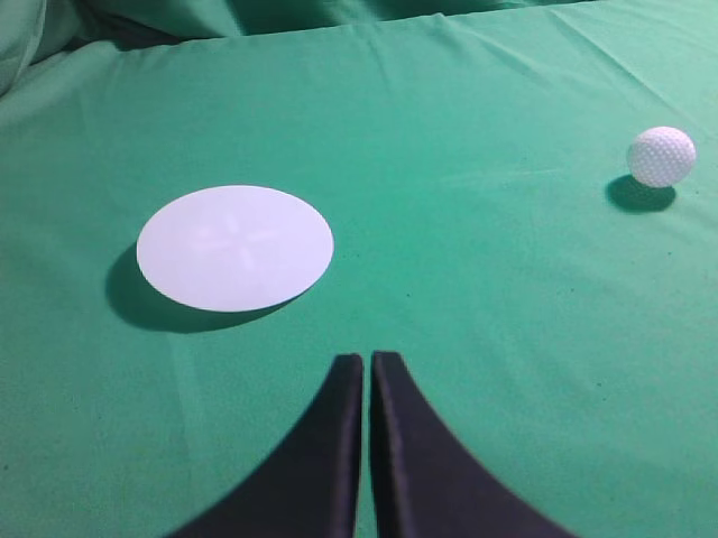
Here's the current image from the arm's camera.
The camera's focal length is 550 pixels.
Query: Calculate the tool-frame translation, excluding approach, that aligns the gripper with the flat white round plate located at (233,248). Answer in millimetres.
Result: The alignment correction needed for the flat white round plate located at (233,248) in gripper coordinates is 81 mm to the left and 49 mm down.
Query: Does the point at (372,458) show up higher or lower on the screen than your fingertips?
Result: The point at (372,458) is lower in the picture.
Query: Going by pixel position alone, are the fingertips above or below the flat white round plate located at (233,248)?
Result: The fingertips appear below the flat white round plate located at (233,248) in the image.
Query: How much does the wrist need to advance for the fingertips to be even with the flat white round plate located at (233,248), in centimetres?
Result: In the gripper's forward direction, the gap from the tips to the flat white round plate located at (233,248) measures 21.8 cm.
